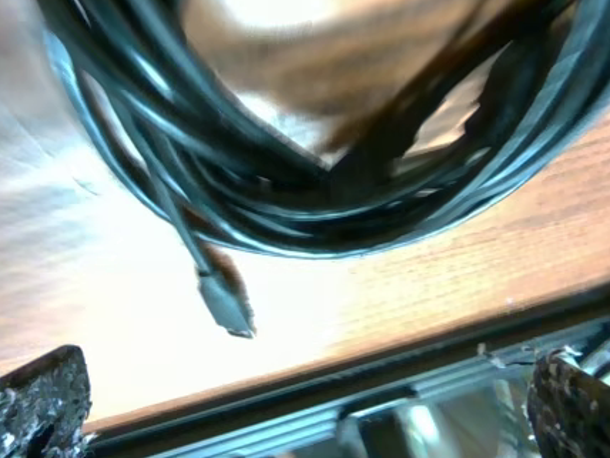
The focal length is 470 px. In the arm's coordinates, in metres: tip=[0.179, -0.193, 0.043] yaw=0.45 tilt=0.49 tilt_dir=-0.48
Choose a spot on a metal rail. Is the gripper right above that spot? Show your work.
Metal rail: at (428, 395)
Where the gripper would land: (268, 238)
Offset right in the picture ~ 0.083 m
Offset up in the picture ~ -0.175 m
Picture right, in the arm's axes = (cos(yaw), sin(yaw)) = (cos(0.45), sin(0.45)) = (0.900, 0.435)
Picture up, in the arm's axes = (-sin(yaw), cos(yaw)) = (-0.435, 0.900)
Move = offset right * picture right + offset up * picture up = 0.083 * (0.900, 0.435) + (-0.175) * (-0.435, 0.900) = (0.151, -0.121) m
New position = tip + move = (0.179, -0.193) + (0.151, -0.121) = (0.330, -0.314) m
Distance to move = sqrt(0.151**2 + (-0.121)**2) = 0.193 m
Lined up (within 0.02 m)? 0.193 >= 0.02, so no
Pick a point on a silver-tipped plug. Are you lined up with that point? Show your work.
Silver-tipped plug: at (225, 300)
Where the gripper would land: (268, 238)
Offset right in the picture ~ -0.014 m
Offset up in the picture ~ -0.057 m
Picture right, in the arm's axes = (cos(yaw), sin(yaw)) = (cos(0.45), sin(0.45)) = (0.900, 0.435)
Picture up, in the arm's axes = (-sin(yaw), cos(yaw)) = (-0.435, 0.900)
Move = offset right * picture right + offset up * picture up = -0.014 * (0.900, 0.435) + (-0.057) * (-0.435, 0.900) = (0.012, -0.057) m
New position = tip + move = (0.179, -0.193) + (0.012, -0.057) = (0.191, -0.250) m
Distance to move = sqrt(0.012**2 + (-0.057)**2) = 0.058 m
Lined up (within 0.02 m)? 0.058 >= 0.02, so no
